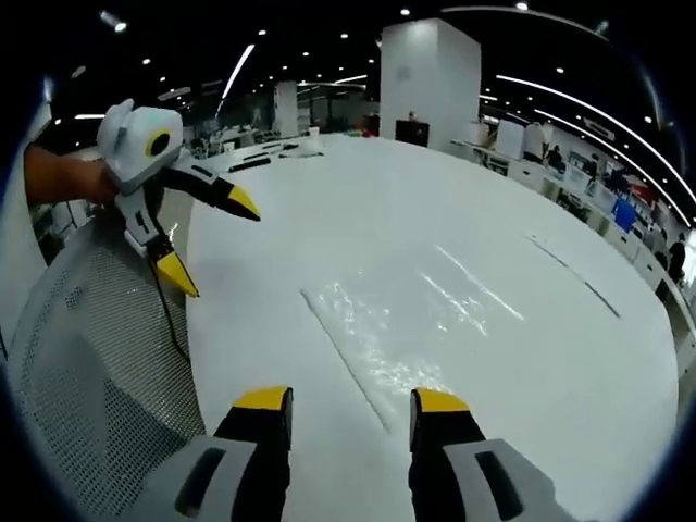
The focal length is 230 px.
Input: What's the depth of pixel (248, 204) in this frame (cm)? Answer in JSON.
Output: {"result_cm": 22.1}
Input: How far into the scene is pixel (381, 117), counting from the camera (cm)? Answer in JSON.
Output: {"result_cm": 223.8}
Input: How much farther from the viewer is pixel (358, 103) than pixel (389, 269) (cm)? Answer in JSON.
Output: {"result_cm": 360.6}
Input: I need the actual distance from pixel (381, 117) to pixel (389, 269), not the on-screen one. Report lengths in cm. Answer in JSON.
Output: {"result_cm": 272.9}
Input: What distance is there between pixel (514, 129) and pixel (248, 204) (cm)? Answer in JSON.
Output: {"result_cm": 230.7}
